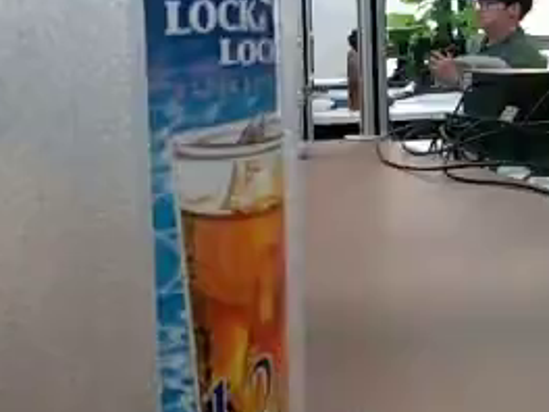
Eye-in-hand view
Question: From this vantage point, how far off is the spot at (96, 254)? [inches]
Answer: 5.0 in

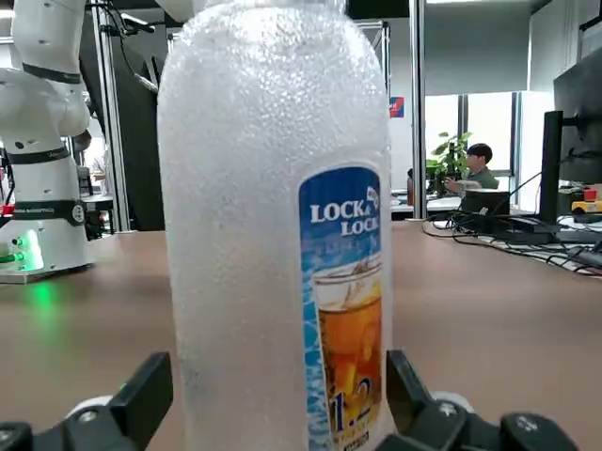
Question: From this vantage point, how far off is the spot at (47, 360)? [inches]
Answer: 14.4 in

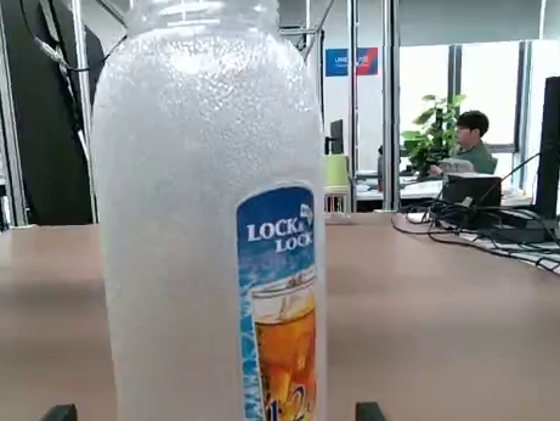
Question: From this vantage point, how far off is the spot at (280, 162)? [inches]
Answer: 6.3 in

